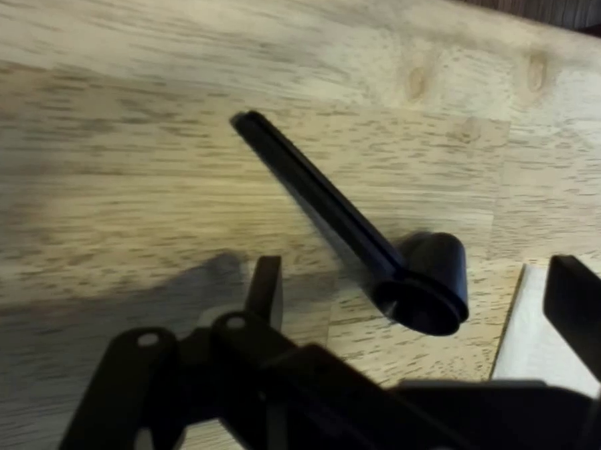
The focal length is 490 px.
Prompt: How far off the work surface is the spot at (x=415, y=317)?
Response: 1.6 cm

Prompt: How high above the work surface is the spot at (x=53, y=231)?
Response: 0.0 cm

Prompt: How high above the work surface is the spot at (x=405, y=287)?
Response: 2.0 cm

